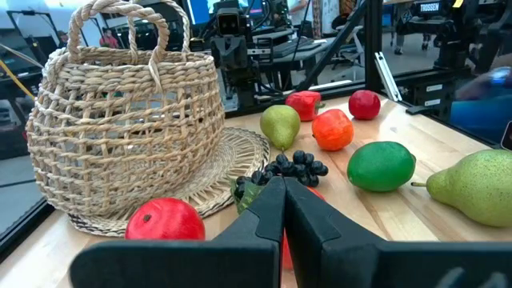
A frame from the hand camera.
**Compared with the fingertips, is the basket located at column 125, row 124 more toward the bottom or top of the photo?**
top

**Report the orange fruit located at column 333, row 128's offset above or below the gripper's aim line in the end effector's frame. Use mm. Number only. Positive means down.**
64

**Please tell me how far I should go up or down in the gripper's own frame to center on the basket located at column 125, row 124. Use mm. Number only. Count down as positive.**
30

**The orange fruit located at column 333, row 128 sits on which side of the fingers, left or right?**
right

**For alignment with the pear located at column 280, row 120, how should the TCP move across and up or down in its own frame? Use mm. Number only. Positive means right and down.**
[31, 67]

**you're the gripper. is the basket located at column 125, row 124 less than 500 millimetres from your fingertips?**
yes

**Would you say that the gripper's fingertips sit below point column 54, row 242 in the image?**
no

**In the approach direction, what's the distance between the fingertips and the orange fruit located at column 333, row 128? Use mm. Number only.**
319

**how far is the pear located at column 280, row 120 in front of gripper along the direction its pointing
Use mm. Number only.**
387

